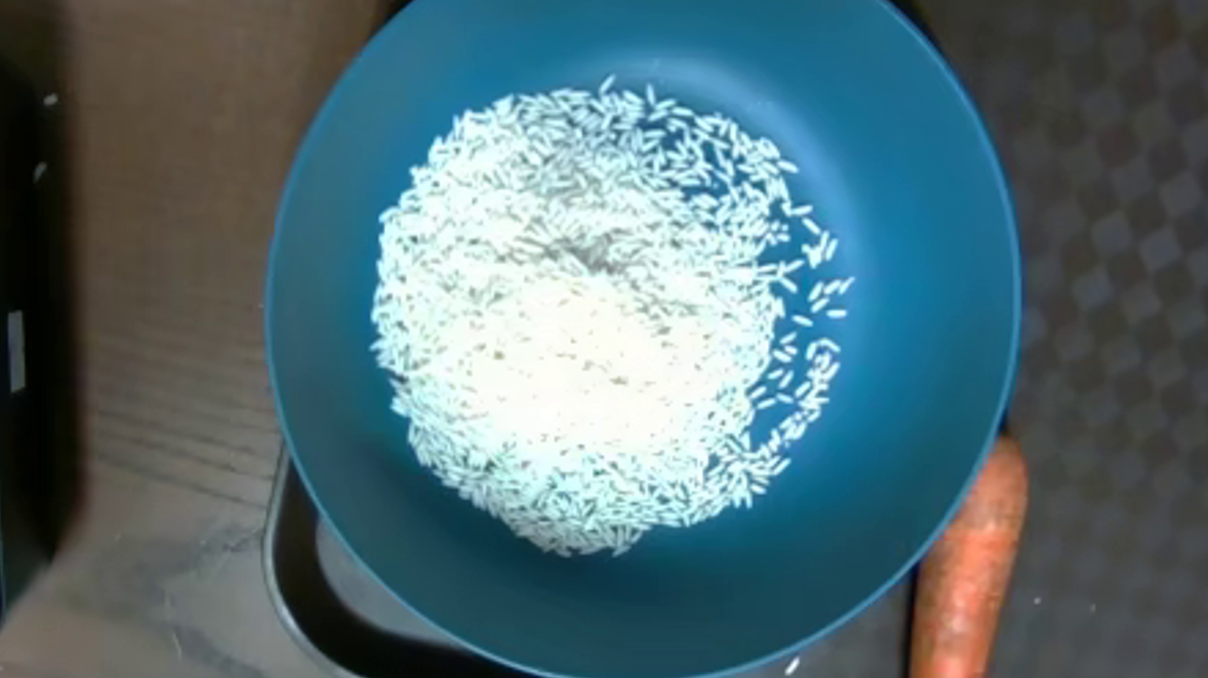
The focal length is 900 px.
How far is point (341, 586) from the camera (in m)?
0.296
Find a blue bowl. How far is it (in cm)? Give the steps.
Position in the image: (778, 48)
Edge pixels: (267, 328), (1017, 328)
Size in pixels = 1017 - 267 = 750 px
True size ~ 20.5 cm
Distance = focal length * true size / size in pixels = 900 * 20.5 / 750 = 24.6 cm
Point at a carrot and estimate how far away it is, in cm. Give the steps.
Position in the image: (967, 564)
Edge pixels: (915, 600), (998, 620)
Size in pixels = sqrt((998 - 915)**2 + (620 - 600)**2) = 85 px
True size ~ 2.6 cm
Distance = focal length * true size / size in pixels = 900 * 2.6 / 85 = 27.5 cm
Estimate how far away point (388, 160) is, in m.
0.252
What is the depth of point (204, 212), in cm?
26.8
